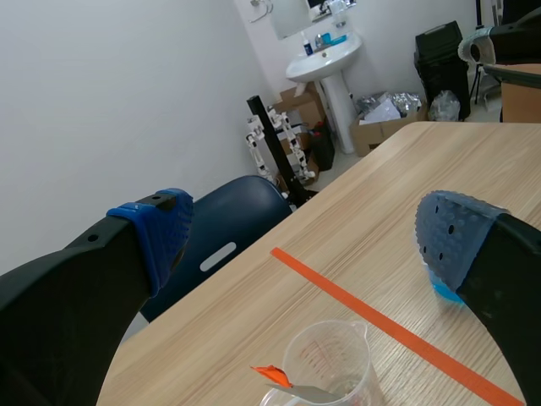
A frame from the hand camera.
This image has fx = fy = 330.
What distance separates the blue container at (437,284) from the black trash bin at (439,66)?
Roughly 207.8 cm

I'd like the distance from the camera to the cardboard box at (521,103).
Roughly 93.1 cm

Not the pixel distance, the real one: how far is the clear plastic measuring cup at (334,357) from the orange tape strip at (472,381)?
Roughly 14.4 cm

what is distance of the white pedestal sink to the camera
Roughly 210.9 cm

